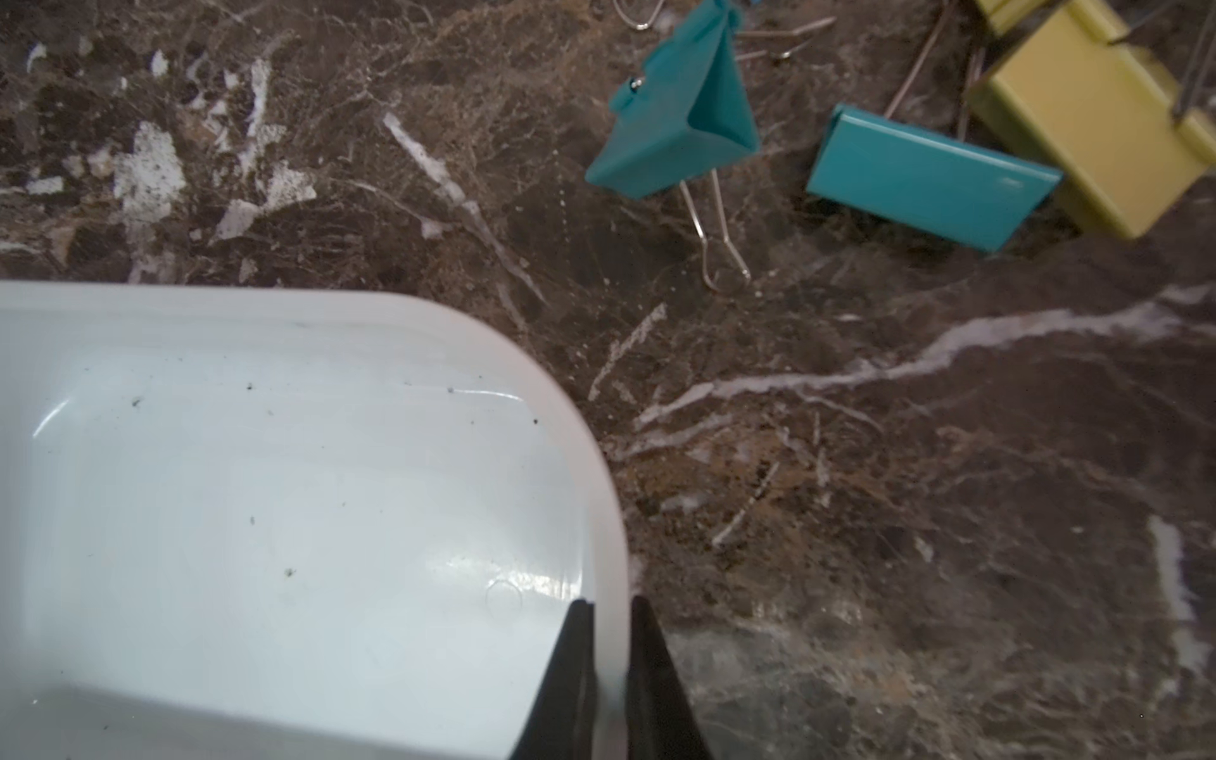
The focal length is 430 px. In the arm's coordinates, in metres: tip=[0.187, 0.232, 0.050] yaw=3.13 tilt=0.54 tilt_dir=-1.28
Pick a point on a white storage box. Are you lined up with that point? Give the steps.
White storage box: pixel (262, 494)
Going straight down, the gripper lands at: (628, 558)
Offset right in the image ≈ -0.129 m
Offset up in the image ≈ 0.015 m
Image right, in the arm's axes = (cos(yaw), sin(yaw)) = (cos(3.13), sin(3.13)) = (-1.000, 0.012)
Image up, in the arm's axes = (-sin(yaw), cos(yaw)) = (-0.012, -1.000)
Move = offset right · image right + offset up · image up = -0.129 · (-1.000, 0.012) + 0.015 · (-0.012, -1.000) = (0.129, -0.017) m
Goal = tip + move = (0.187, 0.232) + (0.129, -0.017) = (0.316, 0.215) m
Length of the move = √(0.129² + (-0.017)²) = 0.130 m
Lined up (within 0.02 m)? 0.130 ≥ 0.02, so no
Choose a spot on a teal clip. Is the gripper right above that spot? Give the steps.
Teal clip: pixel (679, 125)
Going straight down, the gripper lands at: (628, 558)
Offset right in the image ≈ 0.016 m
Offset up in the image ≈ 0.100 m
Image right, in the arm's axes = (cos(yaw), sin(yaw)) = (cos(3.13), sin(3.13)) = (-1.000, 0.012)
Image up, in the arm's axes = (-sin(yaw), cos(yaw)) = (-0.012, -1.000)
Move = offset right · image right + offset up · image up = 0.016 · (-1.000, 0.012) + 0.100 · (-0.012, -1.000) = (-0.017, -0.100) m
Goal = tip + move = (0.187, 0.232) + (-0.017, -0.100) = (0.170, 0.132) m
Length of the move = √((-0.017)² + (-0.100)²) = 0.101 m
Lined up (within 0.02 m)? 0.101 ≥ 0.02, so no
